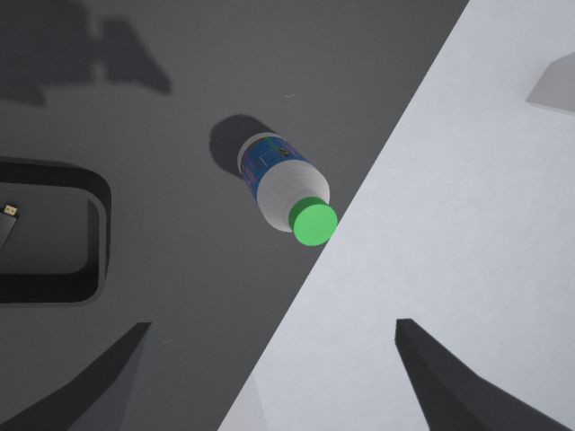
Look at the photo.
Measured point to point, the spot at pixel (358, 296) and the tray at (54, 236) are 57.5 inches apart.
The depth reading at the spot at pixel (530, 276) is 76.8 inches.
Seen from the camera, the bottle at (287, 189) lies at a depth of 11.0 inches.
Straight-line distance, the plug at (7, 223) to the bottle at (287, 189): 9.3 inches.
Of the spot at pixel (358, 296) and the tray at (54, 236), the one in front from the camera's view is the tray at (54, 236).
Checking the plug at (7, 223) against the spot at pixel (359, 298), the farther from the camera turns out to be the spot at pixel (359, 298).
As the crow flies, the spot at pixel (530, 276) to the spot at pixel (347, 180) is 75.4 inches.
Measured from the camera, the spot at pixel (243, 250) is 16.5 inches away.
